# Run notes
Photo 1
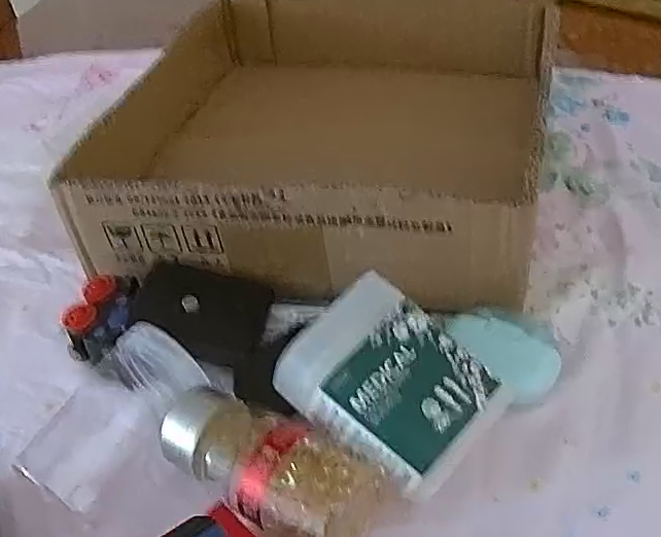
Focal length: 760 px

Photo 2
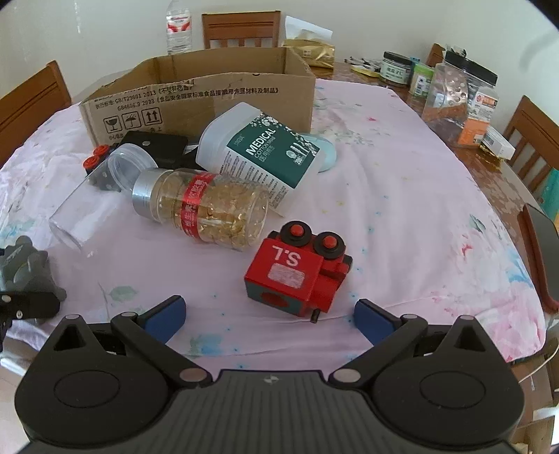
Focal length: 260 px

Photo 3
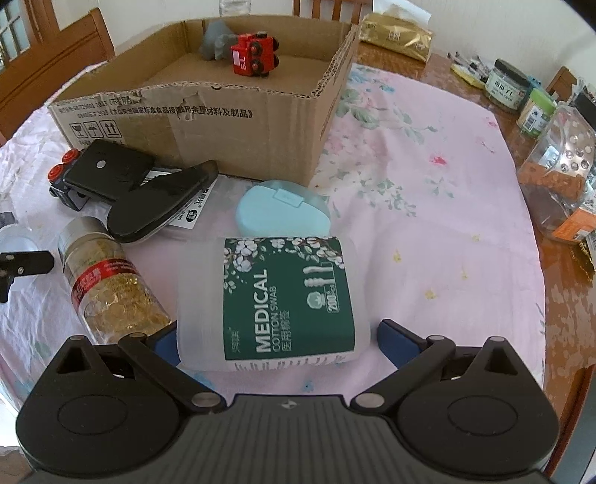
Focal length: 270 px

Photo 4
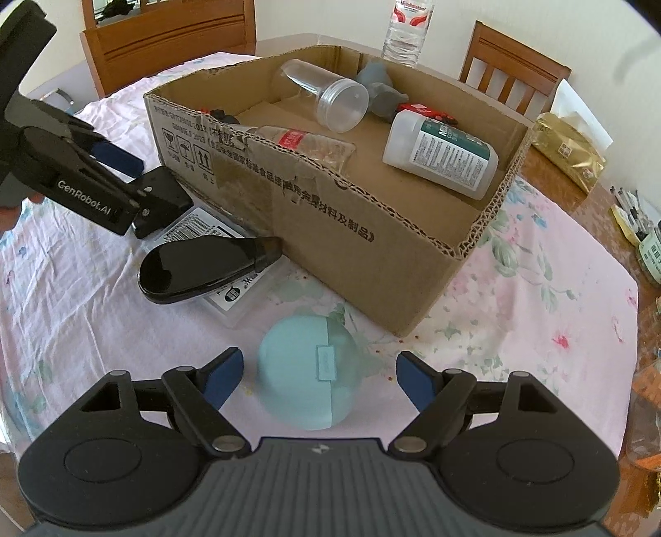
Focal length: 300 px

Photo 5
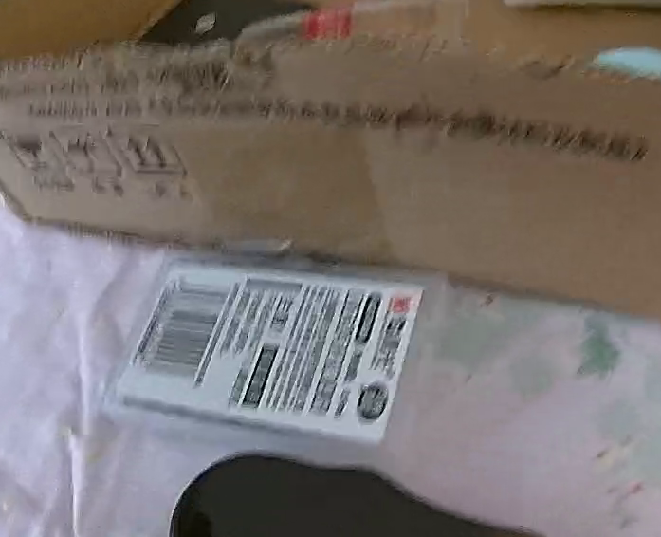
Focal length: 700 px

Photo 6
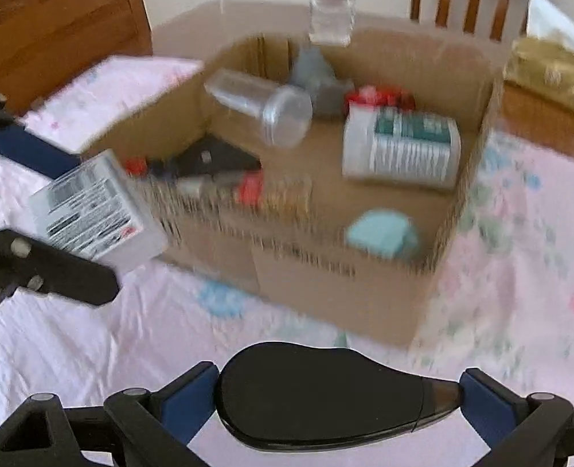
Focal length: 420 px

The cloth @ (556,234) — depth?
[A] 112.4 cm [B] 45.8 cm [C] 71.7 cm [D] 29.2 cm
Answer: [D]
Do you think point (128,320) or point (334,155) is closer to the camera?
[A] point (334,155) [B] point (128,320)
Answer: [B]
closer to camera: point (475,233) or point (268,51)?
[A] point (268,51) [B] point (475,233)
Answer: [B]
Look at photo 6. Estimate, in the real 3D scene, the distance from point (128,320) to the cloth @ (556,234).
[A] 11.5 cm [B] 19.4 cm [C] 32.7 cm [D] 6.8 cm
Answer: [C]
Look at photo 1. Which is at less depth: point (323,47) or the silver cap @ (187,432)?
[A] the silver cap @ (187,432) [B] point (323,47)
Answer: [A]
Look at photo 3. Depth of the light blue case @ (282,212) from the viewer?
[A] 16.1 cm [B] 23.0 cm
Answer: [A]
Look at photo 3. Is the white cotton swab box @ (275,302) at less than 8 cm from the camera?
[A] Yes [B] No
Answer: [B]
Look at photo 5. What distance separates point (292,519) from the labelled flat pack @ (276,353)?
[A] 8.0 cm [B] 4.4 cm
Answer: [B]
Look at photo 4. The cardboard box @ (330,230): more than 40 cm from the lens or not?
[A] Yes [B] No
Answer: [B]
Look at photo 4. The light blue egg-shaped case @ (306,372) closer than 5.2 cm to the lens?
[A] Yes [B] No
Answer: [B]
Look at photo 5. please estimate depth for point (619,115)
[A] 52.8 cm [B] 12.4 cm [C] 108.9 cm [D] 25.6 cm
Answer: [B]
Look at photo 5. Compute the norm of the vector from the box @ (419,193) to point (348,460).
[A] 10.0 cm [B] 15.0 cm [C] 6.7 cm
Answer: [C]
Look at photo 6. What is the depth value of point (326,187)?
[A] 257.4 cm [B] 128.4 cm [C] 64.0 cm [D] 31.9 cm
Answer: [D]
